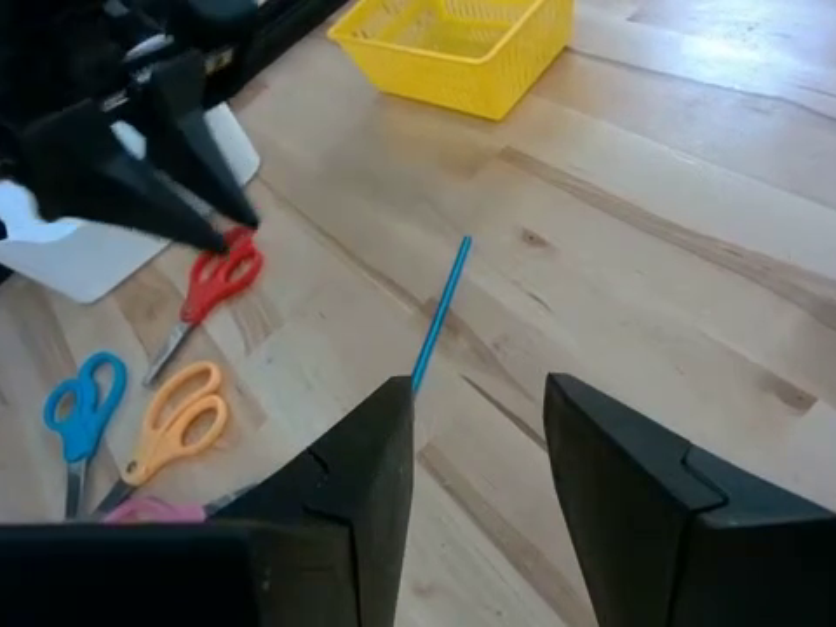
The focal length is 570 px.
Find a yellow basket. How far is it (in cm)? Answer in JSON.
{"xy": [448, 68], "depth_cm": 35.8}
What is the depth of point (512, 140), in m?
0.37
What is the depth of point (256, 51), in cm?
53.7
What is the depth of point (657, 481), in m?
0.07
